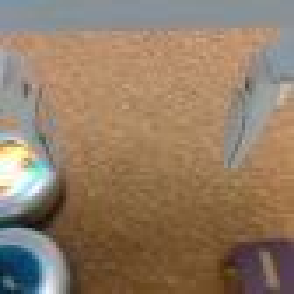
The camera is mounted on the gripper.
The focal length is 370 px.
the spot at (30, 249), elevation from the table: 0.04m.
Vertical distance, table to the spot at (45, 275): 0.04m.
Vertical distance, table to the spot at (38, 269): 0.04m.
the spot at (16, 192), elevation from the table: 0.04m.
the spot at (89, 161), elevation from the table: 0.00m.
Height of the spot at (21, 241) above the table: 0.04m.
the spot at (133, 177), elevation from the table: 0.00m.
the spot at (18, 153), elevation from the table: 0.04m.
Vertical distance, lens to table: 0.24m.
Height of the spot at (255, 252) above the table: 0.03m.
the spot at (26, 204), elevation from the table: 0.03m.
